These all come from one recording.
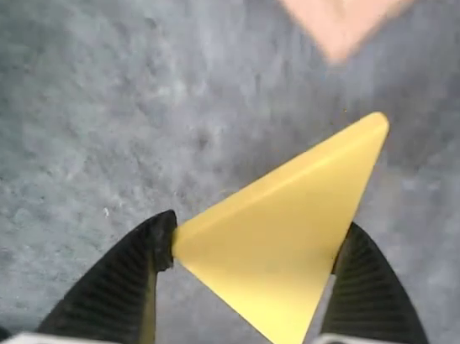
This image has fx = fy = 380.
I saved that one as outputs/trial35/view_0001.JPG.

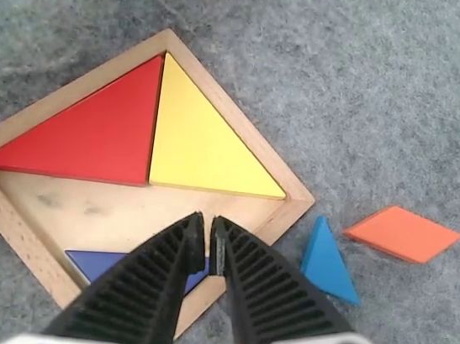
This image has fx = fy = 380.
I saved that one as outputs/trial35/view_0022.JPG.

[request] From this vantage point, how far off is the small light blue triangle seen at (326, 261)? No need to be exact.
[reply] About 0.19 m
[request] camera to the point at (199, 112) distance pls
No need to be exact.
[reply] About 0.19 m
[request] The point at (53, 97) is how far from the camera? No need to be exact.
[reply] About 0.17 m
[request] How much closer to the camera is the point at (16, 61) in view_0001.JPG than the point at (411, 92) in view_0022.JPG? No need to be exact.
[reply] 0.12 m
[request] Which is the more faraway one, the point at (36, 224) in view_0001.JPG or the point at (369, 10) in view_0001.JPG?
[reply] The point at (36, 224) in view_0001.JPG
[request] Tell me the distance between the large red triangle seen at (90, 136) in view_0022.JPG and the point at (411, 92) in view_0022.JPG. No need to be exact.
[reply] About 0.20 m
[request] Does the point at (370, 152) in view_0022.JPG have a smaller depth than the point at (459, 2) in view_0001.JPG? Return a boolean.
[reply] False
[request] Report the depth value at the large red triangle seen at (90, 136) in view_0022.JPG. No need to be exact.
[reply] About 0.17 m
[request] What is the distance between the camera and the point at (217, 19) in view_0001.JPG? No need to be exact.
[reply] About 0.11 m
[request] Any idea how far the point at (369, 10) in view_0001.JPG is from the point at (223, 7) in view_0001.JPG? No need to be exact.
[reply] About 0.04 m
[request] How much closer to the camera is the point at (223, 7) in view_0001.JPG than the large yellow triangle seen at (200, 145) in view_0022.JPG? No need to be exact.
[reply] 0.07 m
